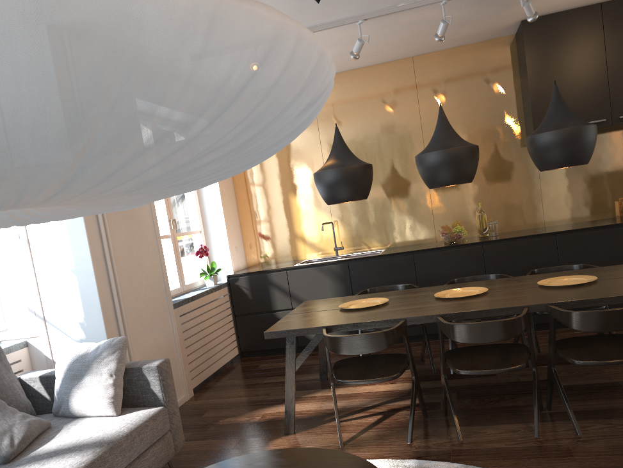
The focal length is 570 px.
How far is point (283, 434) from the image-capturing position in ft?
11.7

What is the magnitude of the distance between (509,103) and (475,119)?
35 centimetres

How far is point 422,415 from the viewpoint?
353 centimetres

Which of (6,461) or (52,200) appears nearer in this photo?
(52,200)

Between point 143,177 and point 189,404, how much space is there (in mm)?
3932

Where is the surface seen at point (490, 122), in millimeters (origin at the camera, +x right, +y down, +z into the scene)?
(1789, -1113, 5793)

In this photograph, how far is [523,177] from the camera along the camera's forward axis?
226 inches

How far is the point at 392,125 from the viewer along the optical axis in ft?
19.7

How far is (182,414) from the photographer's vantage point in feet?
14.0

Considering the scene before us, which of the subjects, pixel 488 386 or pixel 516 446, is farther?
pixel 488 386

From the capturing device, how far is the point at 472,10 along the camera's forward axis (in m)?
4.75

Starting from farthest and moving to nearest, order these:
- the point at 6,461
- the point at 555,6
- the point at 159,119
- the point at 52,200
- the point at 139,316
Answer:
the point at 555,6 > the point at 139,316 > the point at 6,461 > the point at 52,200 > the point at 159,119

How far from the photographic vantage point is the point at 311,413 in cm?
387

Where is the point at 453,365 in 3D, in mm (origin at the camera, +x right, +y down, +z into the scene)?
(810, 749, 3185)

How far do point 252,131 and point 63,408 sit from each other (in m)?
2.80

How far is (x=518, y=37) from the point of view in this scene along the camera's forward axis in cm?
548

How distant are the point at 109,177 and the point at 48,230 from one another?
3238 mm

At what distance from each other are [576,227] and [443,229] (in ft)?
4.29

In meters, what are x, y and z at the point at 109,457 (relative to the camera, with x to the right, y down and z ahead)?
(-0.97, 1.07, 2.63)

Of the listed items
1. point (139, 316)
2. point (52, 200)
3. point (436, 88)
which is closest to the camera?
point (52, 200)

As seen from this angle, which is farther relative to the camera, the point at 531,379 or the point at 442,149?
the point at 531,379

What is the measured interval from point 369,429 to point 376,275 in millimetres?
2182

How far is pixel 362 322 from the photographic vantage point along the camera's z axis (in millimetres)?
3403
